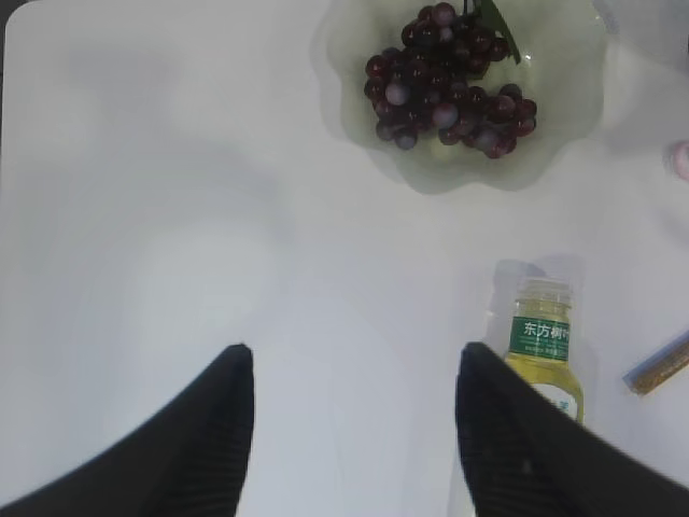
Find the depth of pixel (435,492). (Unit: centimeters) Use a full sentence.
Relative to the camera, pixel (435,492) sits at a depth of 41.5 cm.

What is the direct line distance between pixel (587,71) and pixel (610,120), in centimeters? Use a full sentence.
The segment joining pixel (587,71) and pixel (610,120) has a length of 4.9 cm.

What's the distance to pixel (587,71) from the camera position, in centimeters? Use a full sentence.
Pixel (587,71) is at a depth of 44.0 cm.

Compute the depth of pixel (455,205) in camera coordinates. (Unit: centimeters) Use a full sentence.
The camera's distance to pixel (455,205) comes out to 45.2 cm.

